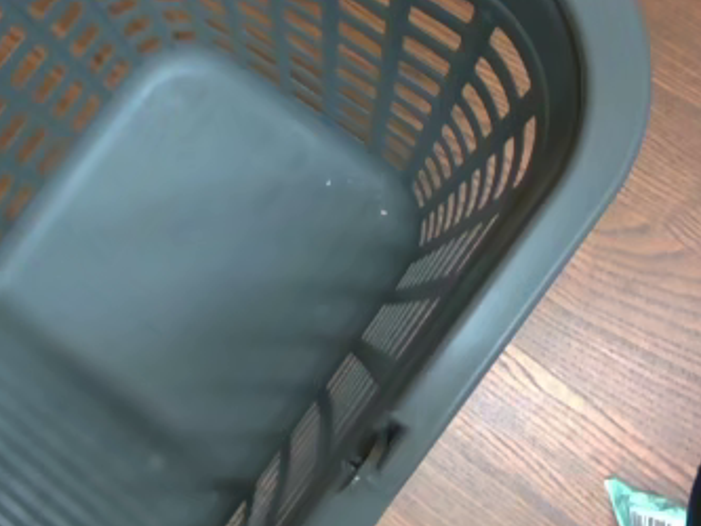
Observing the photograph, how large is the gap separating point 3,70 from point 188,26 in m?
0.130

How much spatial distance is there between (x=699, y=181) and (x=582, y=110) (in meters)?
0.322

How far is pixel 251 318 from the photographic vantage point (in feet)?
1.485

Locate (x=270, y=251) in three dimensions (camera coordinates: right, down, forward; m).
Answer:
(-0.054, -0.008, 0.458)

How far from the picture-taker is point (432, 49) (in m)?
0.286

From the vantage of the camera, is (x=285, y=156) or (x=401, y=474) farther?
(x=285, y=156)

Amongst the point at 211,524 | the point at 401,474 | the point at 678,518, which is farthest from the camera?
the point at 211,524

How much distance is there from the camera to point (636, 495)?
451 mm

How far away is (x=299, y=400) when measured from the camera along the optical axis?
44.5 centimetres

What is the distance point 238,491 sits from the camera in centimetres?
43.9

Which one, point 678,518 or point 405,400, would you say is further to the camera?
point 405,400

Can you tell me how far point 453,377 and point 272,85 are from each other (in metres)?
0.319

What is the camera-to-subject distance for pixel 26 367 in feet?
1.478

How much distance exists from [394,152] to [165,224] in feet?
0.534

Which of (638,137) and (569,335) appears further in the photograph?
(569,335)

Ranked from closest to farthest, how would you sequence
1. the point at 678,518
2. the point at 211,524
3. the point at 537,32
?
the point at 678,518, the point at 537,32, the point at 211,524

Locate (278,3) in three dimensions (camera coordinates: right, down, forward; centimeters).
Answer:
(-3.7, -13.2, 34.2)

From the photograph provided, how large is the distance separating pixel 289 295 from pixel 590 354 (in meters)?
0.205

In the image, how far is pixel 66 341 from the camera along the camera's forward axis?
1.484 ft

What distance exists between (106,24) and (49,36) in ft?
0.152

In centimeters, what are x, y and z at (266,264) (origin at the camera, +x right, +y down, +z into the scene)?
(-5.7, 0.0, 45.7)

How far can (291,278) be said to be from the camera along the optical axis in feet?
1.493

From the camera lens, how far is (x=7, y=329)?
1.488 feet
